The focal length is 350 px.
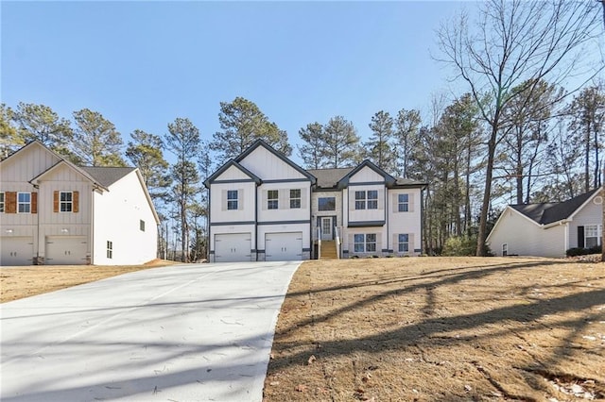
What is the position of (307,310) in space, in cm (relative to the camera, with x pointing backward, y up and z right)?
(-603, -190, 9)

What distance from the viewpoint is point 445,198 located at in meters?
31.1

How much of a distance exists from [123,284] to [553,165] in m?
35.2

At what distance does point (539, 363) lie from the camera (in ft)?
12.1

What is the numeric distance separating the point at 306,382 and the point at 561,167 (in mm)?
36118

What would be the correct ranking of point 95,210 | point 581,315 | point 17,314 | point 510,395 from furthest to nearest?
1. point 95,210
2. point 17,314
3. point 581,315
4. point 510,395

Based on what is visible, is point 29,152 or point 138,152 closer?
point 29,152

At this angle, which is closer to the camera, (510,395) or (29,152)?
(510,395)

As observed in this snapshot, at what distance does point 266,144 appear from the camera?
22312 mm

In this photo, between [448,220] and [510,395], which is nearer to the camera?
[510,395]

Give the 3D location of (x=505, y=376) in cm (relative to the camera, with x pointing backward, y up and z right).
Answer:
(-342, -173, 199)

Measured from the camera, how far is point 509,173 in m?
30.2

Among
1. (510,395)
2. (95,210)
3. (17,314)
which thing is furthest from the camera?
(95,210)

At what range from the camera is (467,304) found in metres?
5.93

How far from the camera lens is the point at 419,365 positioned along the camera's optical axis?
12.1 ft

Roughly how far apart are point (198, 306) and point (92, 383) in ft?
10.0

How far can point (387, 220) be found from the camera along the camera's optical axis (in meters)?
22.2

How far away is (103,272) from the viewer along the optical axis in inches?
534

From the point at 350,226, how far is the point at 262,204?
18.6ft

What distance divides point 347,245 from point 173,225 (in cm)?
2679

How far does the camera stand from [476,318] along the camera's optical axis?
5180 millimetres

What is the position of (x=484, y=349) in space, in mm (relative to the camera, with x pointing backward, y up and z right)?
(-4070, -1737, 2123)

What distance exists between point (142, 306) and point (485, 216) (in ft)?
53.0
